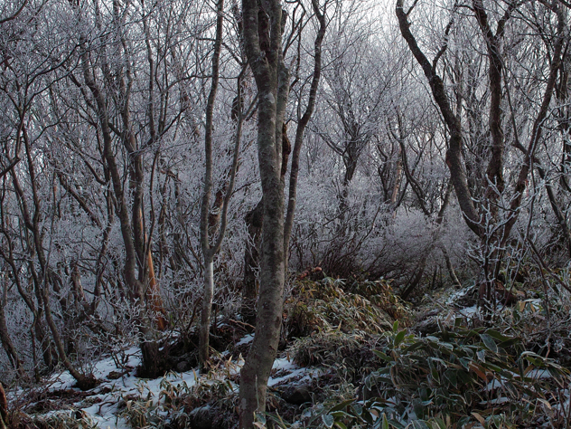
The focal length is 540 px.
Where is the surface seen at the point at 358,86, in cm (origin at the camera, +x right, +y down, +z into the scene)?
(126, -219, 930)

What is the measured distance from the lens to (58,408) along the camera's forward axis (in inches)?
148

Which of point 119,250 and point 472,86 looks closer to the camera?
point 119,250

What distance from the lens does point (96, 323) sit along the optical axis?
4770mm

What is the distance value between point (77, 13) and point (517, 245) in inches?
158

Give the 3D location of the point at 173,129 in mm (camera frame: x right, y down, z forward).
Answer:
(-1390, -1045, 6922)

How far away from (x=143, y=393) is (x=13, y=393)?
0.95 metres

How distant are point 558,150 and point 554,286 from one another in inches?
61.9

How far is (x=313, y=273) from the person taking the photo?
6.18 m

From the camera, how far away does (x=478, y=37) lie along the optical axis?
24.3 ft

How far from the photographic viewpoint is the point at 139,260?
4.75 metres

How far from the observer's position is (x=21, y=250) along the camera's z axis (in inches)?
241

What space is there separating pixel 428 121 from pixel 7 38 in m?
9.90

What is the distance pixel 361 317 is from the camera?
4.61 m

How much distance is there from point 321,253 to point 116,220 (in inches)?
97.0

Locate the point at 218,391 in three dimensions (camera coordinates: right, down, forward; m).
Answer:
(-0.46, 1.22, 3.70)

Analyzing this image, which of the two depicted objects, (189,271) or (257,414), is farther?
(189,271)

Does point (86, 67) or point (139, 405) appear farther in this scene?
point (86, 67)

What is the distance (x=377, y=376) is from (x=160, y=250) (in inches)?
156

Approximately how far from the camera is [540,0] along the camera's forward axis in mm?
3746

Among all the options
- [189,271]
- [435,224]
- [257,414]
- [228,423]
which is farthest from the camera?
[435,224]

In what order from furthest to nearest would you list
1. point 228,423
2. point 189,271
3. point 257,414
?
point 189,271, point 228,423, point 257,414

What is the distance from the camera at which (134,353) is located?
15.9 feet
